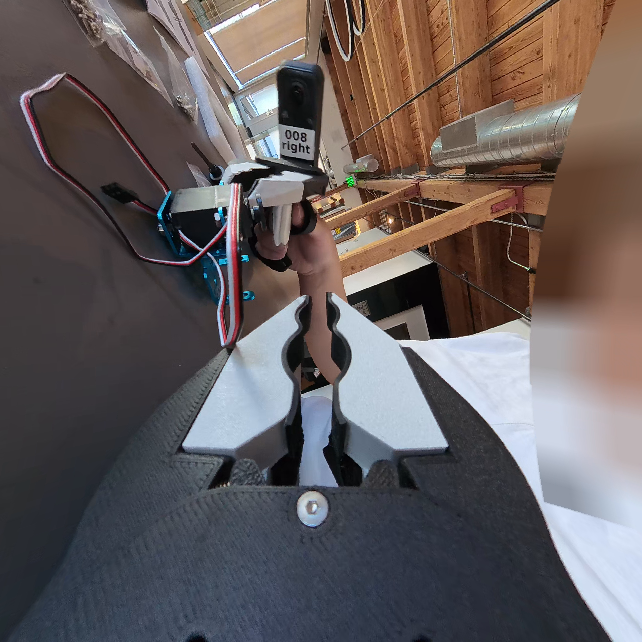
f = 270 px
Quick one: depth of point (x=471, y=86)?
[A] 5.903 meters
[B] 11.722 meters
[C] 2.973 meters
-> C
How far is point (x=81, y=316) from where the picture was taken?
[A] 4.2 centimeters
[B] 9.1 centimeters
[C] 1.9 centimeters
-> B
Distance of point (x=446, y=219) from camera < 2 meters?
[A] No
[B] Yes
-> A
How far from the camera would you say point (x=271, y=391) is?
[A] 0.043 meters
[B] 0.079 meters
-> B
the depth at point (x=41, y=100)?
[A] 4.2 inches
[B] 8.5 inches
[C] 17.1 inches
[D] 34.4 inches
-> A
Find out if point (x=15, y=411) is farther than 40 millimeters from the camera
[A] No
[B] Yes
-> B
